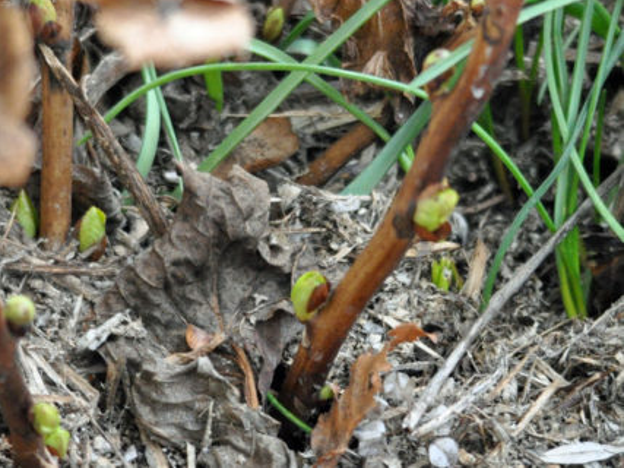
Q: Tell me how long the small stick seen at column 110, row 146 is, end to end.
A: Roughly 2.5 inches
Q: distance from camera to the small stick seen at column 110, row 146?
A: Roughly 16.8 inches
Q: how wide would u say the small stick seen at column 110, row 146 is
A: Roughly 0.2 inches
